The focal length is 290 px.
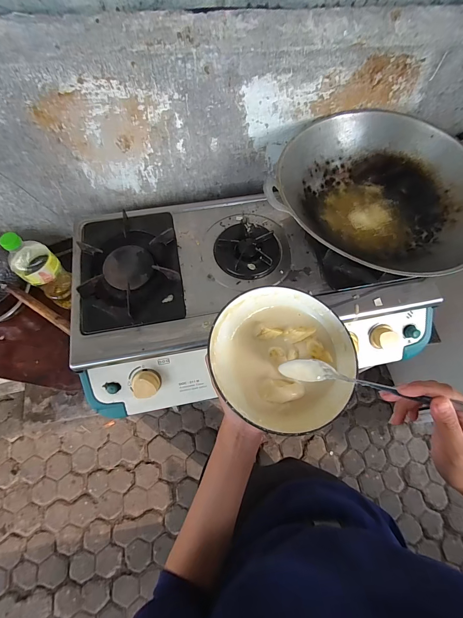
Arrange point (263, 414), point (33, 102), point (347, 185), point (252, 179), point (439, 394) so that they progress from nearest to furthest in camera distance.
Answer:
point (439, 394) → point (263, 414) → point (33, 102) → point (347, 185) → point (252, 179)

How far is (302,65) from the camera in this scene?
0.501 m

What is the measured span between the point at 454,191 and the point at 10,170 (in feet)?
2.887

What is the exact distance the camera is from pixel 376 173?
620 millimetres

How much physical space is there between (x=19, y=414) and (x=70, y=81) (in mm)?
1336

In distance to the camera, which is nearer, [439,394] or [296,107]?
[439,394]

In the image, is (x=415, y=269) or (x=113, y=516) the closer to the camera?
(x=415, y=269)

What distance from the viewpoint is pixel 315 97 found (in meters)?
0.556

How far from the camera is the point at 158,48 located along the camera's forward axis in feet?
1.495

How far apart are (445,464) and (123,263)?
565 millimetres

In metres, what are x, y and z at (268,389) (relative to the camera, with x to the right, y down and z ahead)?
(0.044, 0.094, 0.342)

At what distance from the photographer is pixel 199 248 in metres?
0.617

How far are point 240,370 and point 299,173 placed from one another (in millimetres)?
427

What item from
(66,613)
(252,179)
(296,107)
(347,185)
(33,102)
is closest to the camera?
(33,102)

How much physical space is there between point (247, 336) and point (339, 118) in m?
0.504

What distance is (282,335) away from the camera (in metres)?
0.377

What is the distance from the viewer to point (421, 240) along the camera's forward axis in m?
0.560

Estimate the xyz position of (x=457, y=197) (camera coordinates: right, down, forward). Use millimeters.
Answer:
(426, -210, 549)

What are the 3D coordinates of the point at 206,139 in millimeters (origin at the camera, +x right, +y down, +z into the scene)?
(-51, -348, 600)

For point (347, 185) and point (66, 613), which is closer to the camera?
point (347, 185)

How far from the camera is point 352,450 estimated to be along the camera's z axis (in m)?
1.280

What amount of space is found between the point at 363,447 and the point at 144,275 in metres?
1.240

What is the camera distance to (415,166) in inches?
23.40
